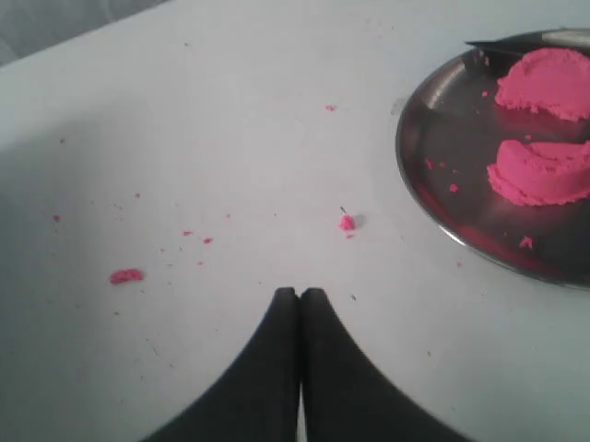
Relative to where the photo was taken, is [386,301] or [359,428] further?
[386,301]

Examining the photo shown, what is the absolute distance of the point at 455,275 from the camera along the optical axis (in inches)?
11.94

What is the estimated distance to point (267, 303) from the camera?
31.6 centimetres

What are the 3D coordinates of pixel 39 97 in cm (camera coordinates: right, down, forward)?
(-31.6, -12.9, 56.9)

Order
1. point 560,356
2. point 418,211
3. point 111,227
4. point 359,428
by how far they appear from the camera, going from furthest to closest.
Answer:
point 111,227 → point 418,211 → point 560,356 → point 359,428

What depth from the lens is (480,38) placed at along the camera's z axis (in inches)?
17.92

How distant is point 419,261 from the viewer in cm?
31.5

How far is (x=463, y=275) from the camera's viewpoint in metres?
0.302

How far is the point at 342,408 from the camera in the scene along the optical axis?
0.067 m

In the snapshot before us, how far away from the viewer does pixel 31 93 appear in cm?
57.8

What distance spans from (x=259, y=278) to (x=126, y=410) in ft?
0.385

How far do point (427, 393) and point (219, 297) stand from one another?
0.150 meters

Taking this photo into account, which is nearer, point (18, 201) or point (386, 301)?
point (386, 301)

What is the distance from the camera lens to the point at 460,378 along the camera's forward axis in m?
0.265

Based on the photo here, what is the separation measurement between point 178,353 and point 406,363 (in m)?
0.148

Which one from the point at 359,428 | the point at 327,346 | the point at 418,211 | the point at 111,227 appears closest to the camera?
the point at 359,428

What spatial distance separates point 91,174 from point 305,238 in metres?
0.236

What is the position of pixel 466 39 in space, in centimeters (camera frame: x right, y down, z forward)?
(17.3, -16.3, 46.0)

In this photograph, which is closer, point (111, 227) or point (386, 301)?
point (386, 301)

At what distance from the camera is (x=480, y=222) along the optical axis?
0.326 metres

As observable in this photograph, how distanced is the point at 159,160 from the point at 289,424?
1.324 ft

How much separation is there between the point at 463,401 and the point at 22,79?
0.635 m

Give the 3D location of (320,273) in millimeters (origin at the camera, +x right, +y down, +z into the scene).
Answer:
(19, 52, 323)
